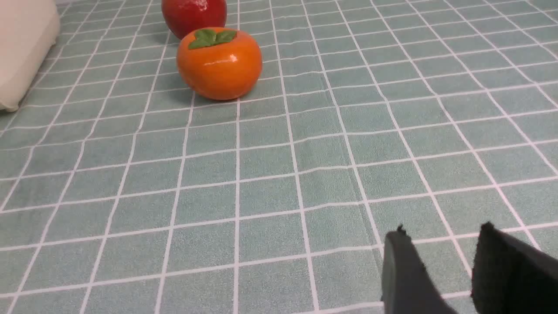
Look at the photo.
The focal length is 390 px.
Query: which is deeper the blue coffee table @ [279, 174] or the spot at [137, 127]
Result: spot at [137, 127]
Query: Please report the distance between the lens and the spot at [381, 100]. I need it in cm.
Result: 39.0
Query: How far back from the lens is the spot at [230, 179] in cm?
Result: 32.9
